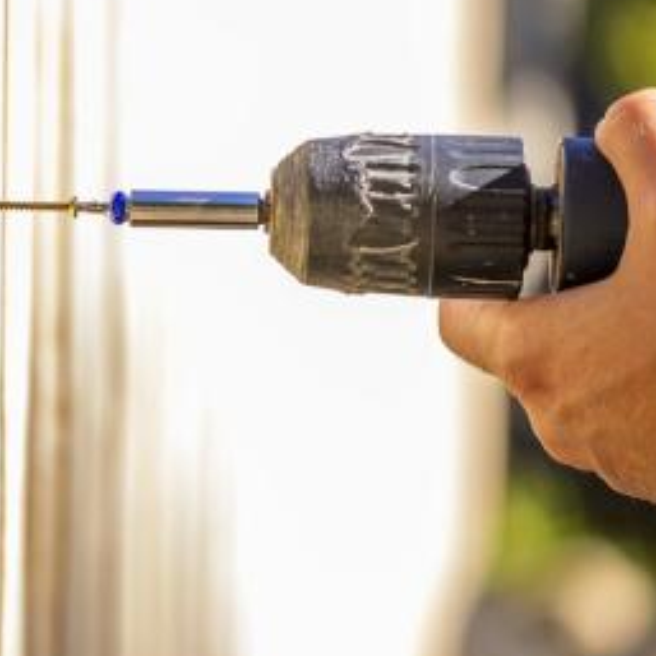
The depth at the drill chuck at (404, 215) is ninety-two centimetres.
The estimated depth of point (338, 192) from the camera is ninety-two centimetres.
The estimated depth of point (601, 361) from the camera is ninety centimetres.
The camera sees point (639, 353) at a depth of eighty-nine centimetres.
